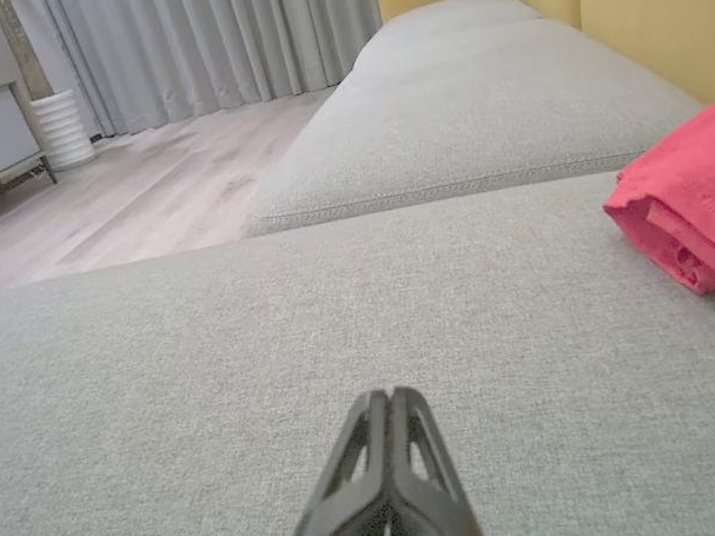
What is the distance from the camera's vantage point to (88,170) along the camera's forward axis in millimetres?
3110

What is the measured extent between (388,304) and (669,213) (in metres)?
0.136

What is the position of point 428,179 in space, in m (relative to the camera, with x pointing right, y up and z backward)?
(0.074, 0.091, -0.625)

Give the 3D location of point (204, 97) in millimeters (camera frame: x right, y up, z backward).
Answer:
(-951, 1046, -3856)

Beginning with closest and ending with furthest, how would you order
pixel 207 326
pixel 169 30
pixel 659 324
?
pixel 659 324, pixel 207 326, pixel 169 30

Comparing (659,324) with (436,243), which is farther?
(436,243)

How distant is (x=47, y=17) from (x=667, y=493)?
437.9cm

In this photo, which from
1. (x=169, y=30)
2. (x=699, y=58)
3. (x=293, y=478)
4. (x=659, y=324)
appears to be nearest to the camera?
(x=293, y=478)

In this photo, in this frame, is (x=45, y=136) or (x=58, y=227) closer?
(x=58, y=227)

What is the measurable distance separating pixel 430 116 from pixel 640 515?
63.1 cm

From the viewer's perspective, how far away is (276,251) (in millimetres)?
420

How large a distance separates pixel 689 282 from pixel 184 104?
13.021 ft

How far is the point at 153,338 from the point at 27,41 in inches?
136.53

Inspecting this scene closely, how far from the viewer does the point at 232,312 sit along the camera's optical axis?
1.096 ft

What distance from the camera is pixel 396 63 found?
1.242 m

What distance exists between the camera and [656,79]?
752mm

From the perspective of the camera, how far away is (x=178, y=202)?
2.144 m

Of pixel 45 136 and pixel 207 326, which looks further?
pixel 45 136

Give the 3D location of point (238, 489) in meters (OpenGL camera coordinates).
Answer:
(-0.045, -0.083, -0.210)

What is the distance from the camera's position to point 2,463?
0.260m

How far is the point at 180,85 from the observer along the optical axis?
3.844m

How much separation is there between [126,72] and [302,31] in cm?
113.6

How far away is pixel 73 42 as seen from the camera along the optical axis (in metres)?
3.815
